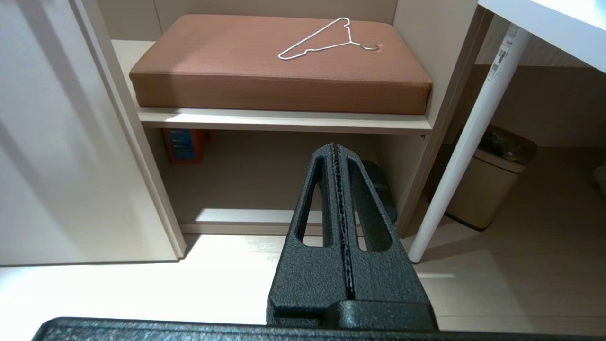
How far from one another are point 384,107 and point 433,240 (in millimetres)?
514

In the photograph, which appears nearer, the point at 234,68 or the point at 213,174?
the point at 234,68

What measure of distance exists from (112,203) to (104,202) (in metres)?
0.019

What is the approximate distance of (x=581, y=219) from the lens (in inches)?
43.21

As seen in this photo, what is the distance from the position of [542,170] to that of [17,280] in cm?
187.9

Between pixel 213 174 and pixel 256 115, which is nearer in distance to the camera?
pixel 256 115

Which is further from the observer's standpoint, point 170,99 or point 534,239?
point 534,239

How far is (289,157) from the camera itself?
1172 millimetres

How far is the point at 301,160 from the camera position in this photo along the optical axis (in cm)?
116.2

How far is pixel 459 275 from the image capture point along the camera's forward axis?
912mm

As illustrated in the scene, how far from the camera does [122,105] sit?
1.905 feet

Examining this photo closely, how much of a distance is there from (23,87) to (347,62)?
2.140 feet

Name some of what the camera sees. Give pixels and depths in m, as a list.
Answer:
- brown bench cushion [265,71]: 0.703 m

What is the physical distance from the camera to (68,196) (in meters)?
0.708

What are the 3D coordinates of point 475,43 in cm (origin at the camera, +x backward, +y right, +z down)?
(-58.5, 33.2, -24.8)

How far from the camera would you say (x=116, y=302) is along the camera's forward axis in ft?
2.650

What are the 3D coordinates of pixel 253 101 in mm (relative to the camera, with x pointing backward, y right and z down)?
(-730, -122, -169)
